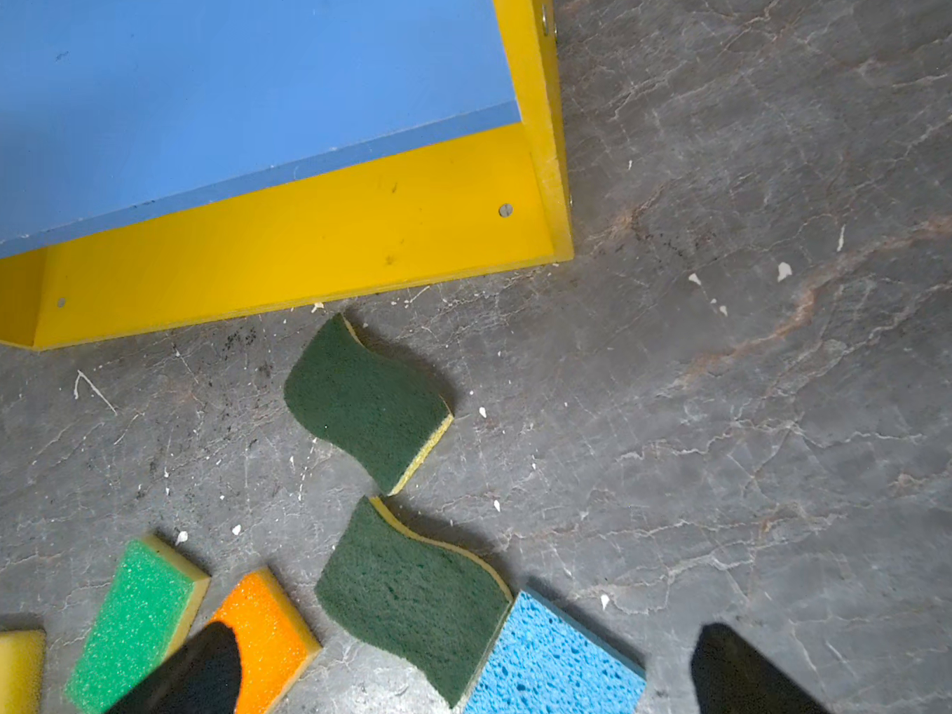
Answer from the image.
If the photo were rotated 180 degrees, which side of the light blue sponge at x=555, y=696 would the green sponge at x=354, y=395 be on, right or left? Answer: right
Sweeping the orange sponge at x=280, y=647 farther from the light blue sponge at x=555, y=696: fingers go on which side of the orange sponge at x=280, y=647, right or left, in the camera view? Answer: right
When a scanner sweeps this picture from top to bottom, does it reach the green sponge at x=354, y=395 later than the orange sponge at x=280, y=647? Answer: no
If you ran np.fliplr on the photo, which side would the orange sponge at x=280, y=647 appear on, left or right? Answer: right
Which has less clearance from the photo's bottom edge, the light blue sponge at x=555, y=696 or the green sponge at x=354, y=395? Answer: the light blue sponge
